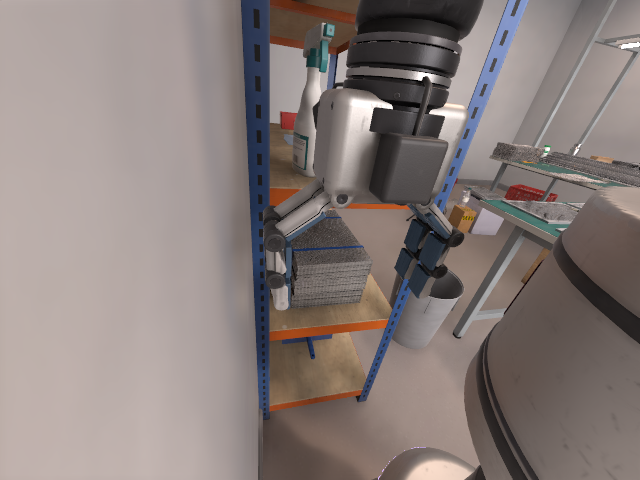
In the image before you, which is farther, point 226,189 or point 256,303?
point 256,303

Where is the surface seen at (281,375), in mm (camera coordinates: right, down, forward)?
(-161, 566, 990)

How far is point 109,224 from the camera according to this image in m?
0.041

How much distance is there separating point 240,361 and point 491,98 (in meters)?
5.195

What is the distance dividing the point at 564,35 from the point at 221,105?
589.7 centimetres

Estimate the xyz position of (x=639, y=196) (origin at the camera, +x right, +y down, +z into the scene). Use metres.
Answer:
(0.281, -0.038, 0.208)

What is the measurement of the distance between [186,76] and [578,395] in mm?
291

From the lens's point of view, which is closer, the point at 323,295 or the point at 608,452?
the point at 608,452

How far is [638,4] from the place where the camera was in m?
2.875

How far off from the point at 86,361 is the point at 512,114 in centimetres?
566.4

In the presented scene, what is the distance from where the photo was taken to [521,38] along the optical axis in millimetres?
3475

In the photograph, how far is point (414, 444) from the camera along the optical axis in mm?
919

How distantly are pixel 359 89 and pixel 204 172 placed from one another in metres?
0.094

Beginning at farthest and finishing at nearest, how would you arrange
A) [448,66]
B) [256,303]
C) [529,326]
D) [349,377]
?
1. [349,377]
2. [256,303]
3. [529,326]
4. [448,66]

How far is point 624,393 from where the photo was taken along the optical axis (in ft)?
0.461

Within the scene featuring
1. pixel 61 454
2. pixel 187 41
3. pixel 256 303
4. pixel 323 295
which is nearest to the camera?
pixel 61 454

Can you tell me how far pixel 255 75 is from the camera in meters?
0.362

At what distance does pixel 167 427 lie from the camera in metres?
0.064

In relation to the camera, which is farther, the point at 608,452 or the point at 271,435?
the point at 271,435

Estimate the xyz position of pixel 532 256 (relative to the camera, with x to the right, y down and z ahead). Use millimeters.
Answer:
(2108, 164, 2350)

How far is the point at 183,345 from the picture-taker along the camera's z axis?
0.077 metres

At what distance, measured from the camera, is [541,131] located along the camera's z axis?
2.543 meters

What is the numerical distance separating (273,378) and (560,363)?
100.2 centimetres
